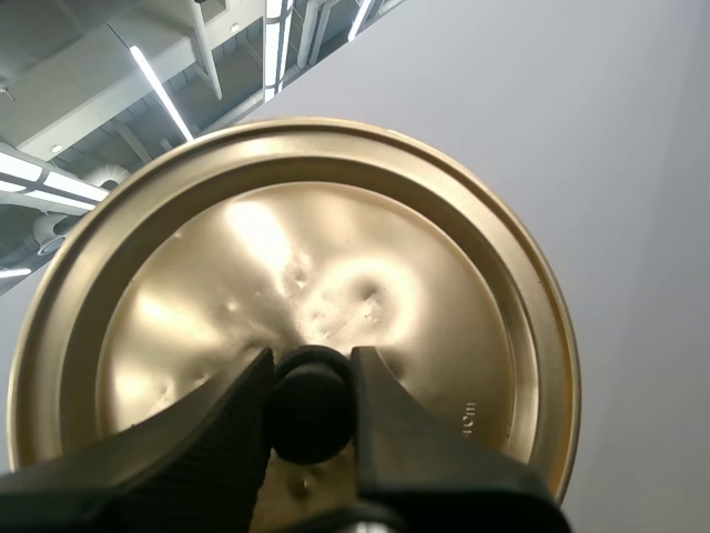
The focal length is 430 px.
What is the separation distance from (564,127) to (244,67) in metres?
3.020

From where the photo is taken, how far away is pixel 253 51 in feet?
9.933

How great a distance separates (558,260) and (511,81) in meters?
0.204

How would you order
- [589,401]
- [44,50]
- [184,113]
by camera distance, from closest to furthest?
1. [589,401]
2. [44,50]
3. [184,113]

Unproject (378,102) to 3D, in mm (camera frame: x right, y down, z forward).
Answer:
(16, -165, 436)

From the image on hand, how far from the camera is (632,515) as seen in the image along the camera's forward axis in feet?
1.723

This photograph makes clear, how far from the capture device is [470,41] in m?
0.455

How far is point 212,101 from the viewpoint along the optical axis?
2984mm

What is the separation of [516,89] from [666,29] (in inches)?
8.46

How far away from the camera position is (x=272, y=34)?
2.801m

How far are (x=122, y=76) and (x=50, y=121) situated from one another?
0.482 m

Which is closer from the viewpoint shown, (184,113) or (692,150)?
(692,150)

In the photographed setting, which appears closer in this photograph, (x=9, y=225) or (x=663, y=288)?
(x=663, y=288)

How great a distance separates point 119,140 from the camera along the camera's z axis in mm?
2823

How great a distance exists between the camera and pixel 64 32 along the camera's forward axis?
203.6 centimetres

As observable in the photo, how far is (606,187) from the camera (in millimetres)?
497

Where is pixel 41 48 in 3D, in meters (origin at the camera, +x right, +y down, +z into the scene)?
(-1.531, -1.035, 2.038)
